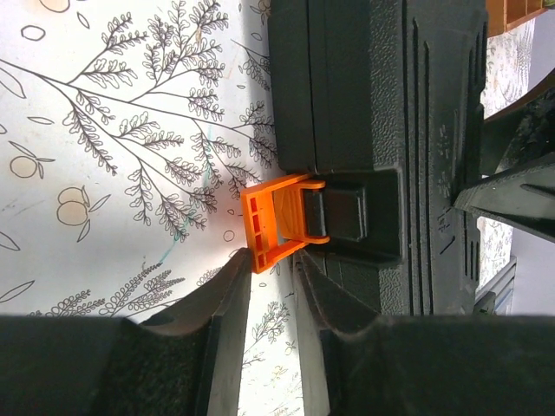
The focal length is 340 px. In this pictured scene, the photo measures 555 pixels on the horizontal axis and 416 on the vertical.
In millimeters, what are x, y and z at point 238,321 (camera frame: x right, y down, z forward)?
(-12, 33, 100)

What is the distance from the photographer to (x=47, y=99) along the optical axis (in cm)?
10.7

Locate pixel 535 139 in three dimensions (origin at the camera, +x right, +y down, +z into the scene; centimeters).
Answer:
(18.7, -5.4, 24.3)

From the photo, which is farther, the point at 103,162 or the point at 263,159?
the point at 263,159

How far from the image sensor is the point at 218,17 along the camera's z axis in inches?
5.79

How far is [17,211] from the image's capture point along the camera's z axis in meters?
0.104

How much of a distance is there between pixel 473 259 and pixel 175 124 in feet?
0.676

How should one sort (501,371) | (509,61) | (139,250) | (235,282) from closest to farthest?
(501,371) < (235,282) < (139,250) < (509,61)

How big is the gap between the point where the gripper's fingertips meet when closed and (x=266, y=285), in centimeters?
4.4

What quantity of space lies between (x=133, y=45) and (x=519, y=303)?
886 millimetres

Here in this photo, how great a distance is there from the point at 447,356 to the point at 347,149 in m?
0.117

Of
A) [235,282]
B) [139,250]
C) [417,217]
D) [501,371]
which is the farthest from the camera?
[417,217]

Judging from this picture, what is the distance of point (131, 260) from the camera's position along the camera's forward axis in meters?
0.132

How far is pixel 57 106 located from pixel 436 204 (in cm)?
17.0

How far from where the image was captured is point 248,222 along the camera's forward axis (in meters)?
0.142

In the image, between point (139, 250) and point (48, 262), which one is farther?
point (139, 250)

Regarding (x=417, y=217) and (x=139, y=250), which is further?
(x=417, y=217)

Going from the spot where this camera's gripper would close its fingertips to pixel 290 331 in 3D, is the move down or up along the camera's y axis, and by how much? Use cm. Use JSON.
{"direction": "down", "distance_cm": 5.4}

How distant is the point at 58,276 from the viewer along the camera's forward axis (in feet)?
0.375

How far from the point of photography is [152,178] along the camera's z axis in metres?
0.134

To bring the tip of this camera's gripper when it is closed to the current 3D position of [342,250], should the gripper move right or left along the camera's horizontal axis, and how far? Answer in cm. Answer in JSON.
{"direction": "right", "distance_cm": 3.4}

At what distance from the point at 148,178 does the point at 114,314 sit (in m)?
0.054

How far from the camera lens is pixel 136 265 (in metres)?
0.133

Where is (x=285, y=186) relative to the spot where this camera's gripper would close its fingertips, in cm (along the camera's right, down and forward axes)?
(0.7, -3.1, 1.1)

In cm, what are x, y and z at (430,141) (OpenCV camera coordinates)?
(7.2, -3.4, 16.0)

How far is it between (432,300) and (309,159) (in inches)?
4.09

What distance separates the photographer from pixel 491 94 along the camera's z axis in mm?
458
